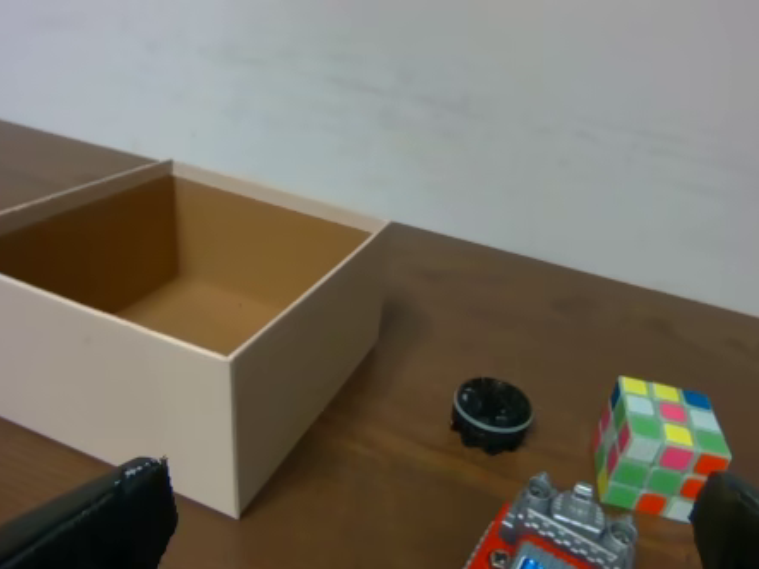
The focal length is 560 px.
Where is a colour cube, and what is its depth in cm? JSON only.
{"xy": [660, 444], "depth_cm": 30.0}
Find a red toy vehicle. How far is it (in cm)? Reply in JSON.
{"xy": [554, 557], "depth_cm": 21.4}
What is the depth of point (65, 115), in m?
0.708
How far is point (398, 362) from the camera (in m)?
0.416
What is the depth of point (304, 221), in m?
0.403
